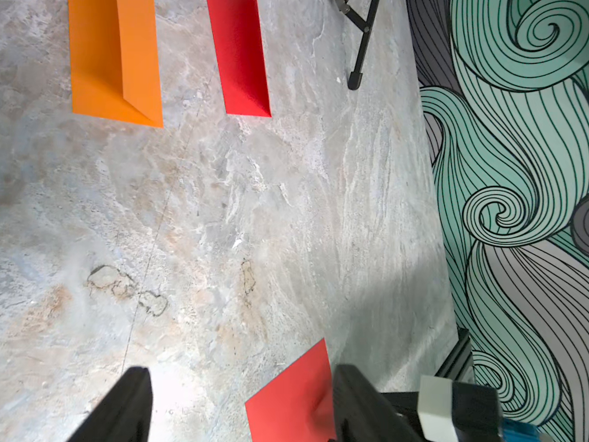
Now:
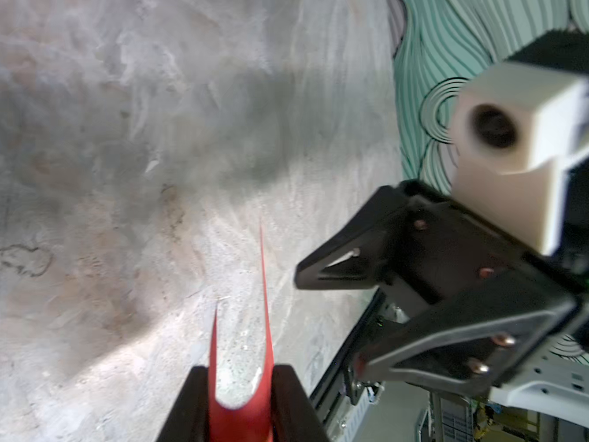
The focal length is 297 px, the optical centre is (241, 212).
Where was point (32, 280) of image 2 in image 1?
[153, 319]
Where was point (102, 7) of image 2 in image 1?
[219, 136]
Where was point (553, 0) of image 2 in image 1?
[584, 128]
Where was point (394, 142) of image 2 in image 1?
[437, 239]
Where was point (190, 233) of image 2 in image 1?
[258, 300]
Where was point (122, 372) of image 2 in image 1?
[197, 412]
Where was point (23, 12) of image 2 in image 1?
[177, 140]
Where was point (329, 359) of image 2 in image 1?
out of view
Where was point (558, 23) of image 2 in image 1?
out of view
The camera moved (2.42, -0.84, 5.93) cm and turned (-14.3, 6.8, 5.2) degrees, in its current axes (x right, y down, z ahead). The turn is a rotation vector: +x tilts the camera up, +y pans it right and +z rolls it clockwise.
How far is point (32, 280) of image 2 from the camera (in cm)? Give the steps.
Match in image 1: (153, 319)
Lens distortion: small, but non-square pixels can throw off triangulation
Depth by eye ~ 15.1 cm
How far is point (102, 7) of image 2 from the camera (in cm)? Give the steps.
Match in image 1: (219, 136)
Lens distortion: small, but non-square pixels can throw off triangulation
Depth by eye ~ 17.5 cm
